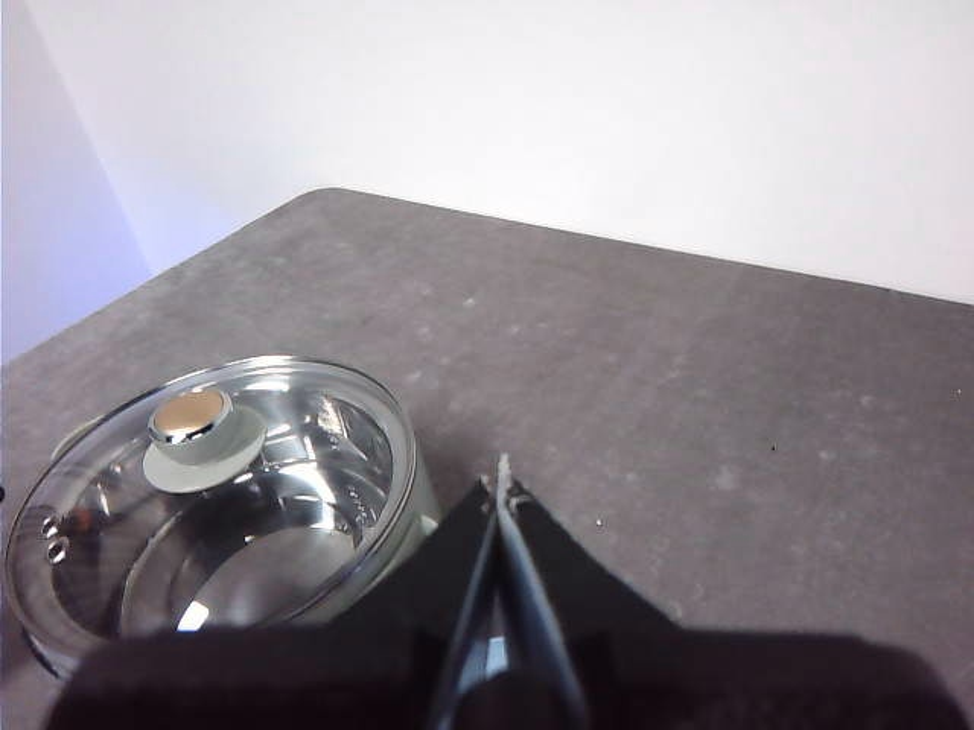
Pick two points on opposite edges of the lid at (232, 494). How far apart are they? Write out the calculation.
Real size ≈ 23.0 cm
Opposite edges: (11, 536), (414, 461)
Apparent size = √((414 − 11)² + (536 − 461)²) = 410 px
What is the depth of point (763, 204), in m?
0.753
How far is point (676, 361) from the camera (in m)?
0.670
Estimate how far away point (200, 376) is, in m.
0.483
